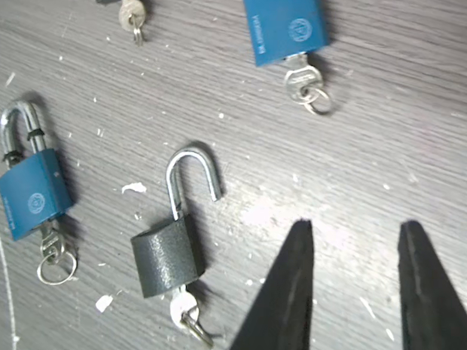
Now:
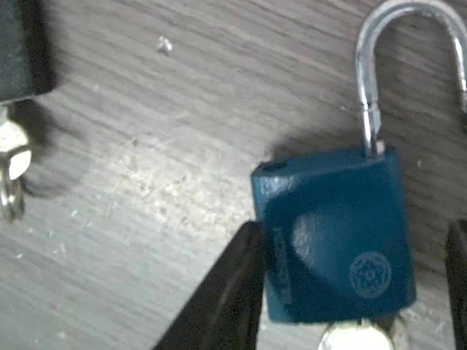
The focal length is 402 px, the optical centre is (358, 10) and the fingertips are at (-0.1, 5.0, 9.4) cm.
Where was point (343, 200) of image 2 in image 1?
out of view
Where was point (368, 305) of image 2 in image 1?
[300, 46]
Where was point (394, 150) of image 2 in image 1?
out of view
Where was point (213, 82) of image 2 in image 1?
out of view
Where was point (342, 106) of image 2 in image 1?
out of view
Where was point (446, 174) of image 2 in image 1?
out of view
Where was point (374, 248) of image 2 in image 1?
[301, 16]
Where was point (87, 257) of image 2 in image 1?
[173, 68]
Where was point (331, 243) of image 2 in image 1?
[279, 16]
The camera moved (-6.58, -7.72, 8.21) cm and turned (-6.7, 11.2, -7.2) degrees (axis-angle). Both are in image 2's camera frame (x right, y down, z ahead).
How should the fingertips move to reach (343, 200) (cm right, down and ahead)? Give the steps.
Same point in image 1: out of view, so can't triangulate
Depth ≈ 9.6 cm
Right of the camera ≈ -0.4 cm
Down from the camera ≈ 4.2 cm
From the fingertips = (right, down, depth) − fingertips = (-0.4, 4.2, 9.6) − (-0.1, 5.0, 9.4) = (-0.3, -0.8, 0.2) cm
Is that point where the fingertips would close? yes
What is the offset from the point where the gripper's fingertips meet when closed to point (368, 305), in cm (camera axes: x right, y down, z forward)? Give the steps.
Same point in image 1: (300, 46)
Lens distortion: small
With the camera's turn undone = (300, 46) rotated by (6.7, -11.2, 7.2) degrees = (215, -14)
Disparity in y = -14 − 305 = -319 px
Pixels from centre = -14 − 10 = -24 px
Depth = (focal length × move down − pixels from centre × move ahead) ÷ disparity = (402 × (-7.72) − (-24) × 8.21) ÷ (-319) = (-3103.44 − (-197.04)) ÷ (-319) = -2906.4 ÷ (-319) = 9.1 cm
Right of the camera ≈ 0.2 cm
Down from the camera ≈ 6.3 cm
From the fingertips = (right, down, depth) − fingertips = (0.2, 6.3, 9.1) − (-0.1, 5.0, 9.4) = (0.3, 1.3, -0.3) cm
Is that point where the fingertips would close? yes
